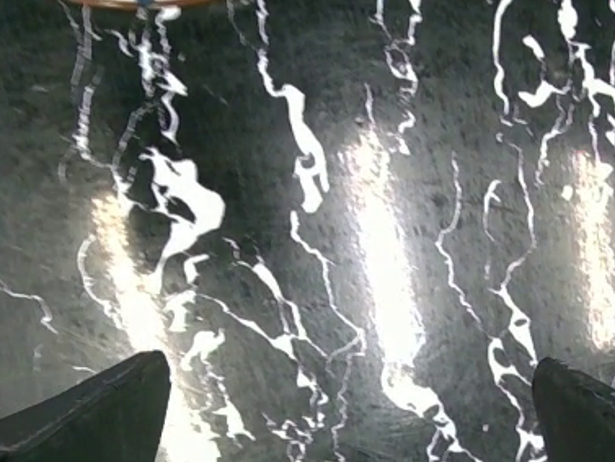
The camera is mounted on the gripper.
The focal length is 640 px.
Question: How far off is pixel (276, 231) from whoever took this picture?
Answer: Pixel (276, 231) sits about 10.9 in away.

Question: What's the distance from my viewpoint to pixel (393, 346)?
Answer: Approximately 11.6 in.

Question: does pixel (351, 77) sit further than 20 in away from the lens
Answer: no

